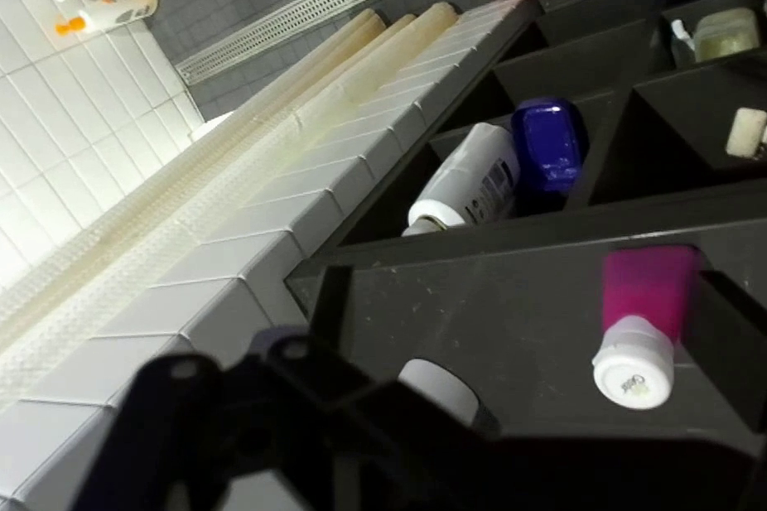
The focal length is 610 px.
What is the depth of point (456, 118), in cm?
85.3
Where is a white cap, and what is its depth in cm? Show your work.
Position in the image: (635, 357)
Endpoints: (632, 315), (632, 408)
Span in pixels = 408 - 315 = 93 px
Real span ≈ 4.8 cm
Distance from the camera = focal length * real span / span in pixels = 610 * 4.8 / 93 = 31.5 cm
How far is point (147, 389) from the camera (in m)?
0.099
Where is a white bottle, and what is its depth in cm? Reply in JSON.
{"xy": [465, 195], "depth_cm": 60.6}
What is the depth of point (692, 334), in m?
0.158
